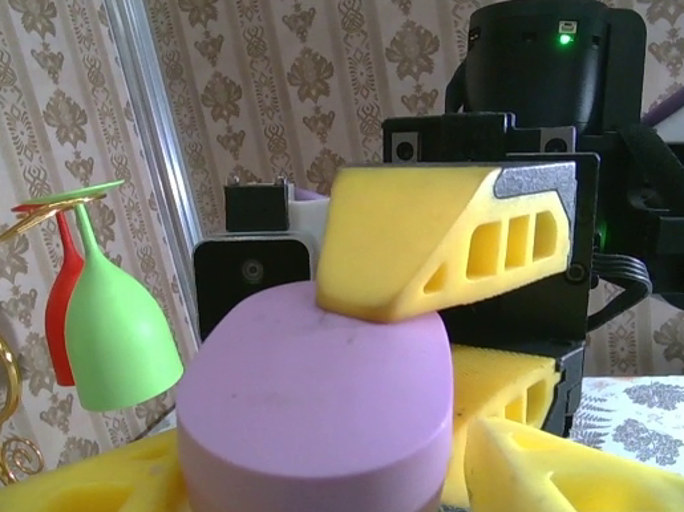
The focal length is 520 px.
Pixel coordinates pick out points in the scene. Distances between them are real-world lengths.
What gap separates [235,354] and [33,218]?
411 millimetres

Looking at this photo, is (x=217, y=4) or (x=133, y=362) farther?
(x=217, y=4)

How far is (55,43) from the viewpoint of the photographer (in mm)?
646

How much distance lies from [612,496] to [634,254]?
0.173 metres

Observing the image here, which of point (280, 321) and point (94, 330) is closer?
point (280, 321)

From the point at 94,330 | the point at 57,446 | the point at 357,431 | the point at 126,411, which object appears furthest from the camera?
the point at 126,411

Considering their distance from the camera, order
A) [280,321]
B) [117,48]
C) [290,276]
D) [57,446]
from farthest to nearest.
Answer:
1. [117,48]
2. [57,446]
3. [290,276]
4. [280,321]

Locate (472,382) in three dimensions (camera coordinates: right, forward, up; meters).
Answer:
(0.030, 0.119, -0.029)

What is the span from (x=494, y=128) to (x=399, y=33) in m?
0.562

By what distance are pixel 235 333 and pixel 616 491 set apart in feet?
0.191

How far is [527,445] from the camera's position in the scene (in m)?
0.078

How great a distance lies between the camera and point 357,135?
706 mm

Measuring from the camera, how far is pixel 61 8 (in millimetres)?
663

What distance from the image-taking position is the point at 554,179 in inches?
4.43

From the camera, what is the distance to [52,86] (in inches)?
25.09

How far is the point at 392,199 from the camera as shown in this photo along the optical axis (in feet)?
0.316

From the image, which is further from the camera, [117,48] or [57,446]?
[117,48]

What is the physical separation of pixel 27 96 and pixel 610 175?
63.6 cm

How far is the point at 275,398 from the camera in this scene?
0.068 meters

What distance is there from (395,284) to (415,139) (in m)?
0.089

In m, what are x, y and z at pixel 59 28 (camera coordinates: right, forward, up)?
(-0.365, 0.655, 0.294)

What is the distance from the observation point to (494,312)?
0.156 meters

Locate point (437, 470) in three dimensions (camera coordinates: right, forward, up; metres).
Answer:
(0.012, 0.067, -0.028)
